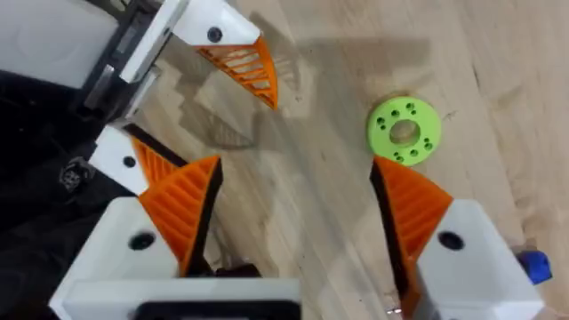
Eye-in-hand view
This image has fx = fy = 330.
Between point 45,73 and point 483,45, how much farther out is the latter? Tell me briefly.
Roughly 18.0 centimetres.
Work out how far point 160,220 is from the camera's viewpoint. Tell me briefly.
About 12.7 centimetres.
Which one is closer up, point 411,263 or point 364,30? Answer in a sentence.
It's point 411,263.
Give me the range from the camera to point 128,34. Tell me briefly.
22.0 centimetres from the camera.
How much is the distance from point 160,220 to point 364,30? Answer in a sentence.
My estimate is 34.4 centimetres.
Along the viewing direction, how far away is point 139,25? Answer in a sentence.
Its depth is about 22.0 centimetres.
